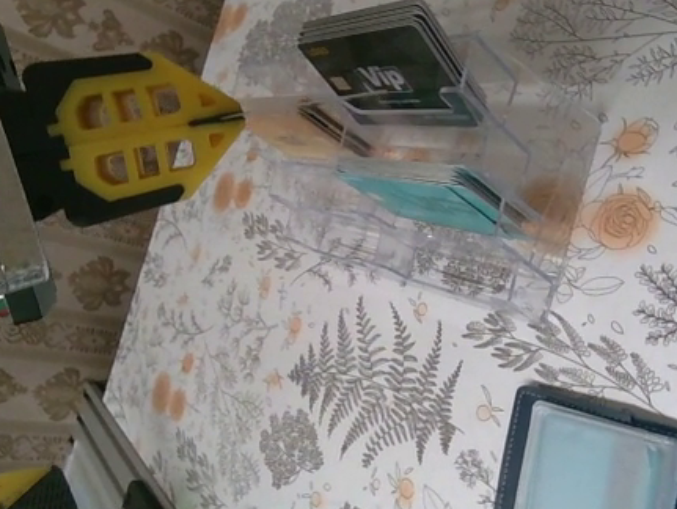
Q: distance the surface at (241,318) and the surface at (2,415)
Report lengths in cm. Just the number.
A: 39.5
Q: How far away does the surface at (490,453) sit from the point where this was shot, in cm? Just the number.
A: 29.8
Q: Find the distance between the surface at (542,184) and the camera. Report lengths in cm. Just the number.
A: 30.6
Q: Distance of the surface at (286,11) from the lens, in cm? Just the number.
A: 57.4
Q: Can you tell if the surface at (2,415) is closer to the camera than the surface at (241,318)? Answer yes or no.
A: no
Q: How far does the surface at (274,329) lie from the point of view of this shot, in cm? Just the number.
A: 47.1
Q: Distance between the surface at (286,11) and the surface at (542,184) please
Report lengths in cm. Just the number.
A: 36.2
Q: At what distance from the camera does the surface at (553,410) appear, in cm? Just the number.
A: 26.5
